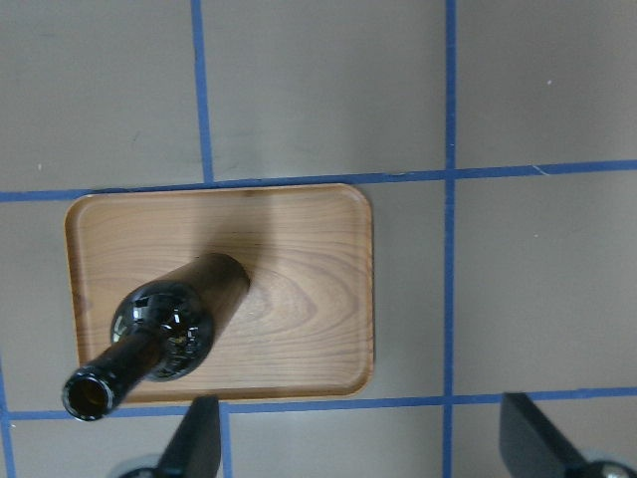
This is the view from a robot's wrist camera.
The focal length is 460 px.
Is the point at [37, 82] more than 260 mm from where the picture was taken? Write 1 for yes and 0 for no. 1
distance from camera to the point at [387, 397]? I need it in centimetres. Approx. 50.1 cm
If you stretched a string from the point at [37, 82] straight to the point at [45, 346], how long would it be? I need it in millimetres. Approx. 275 mm
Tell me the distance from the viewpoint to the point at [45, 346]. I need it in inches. Approx. 19.5 in
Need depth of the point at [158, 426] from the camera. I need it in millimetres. Approx. 507 mm
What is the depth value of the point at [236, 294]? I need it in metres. Approx. 0.428 m
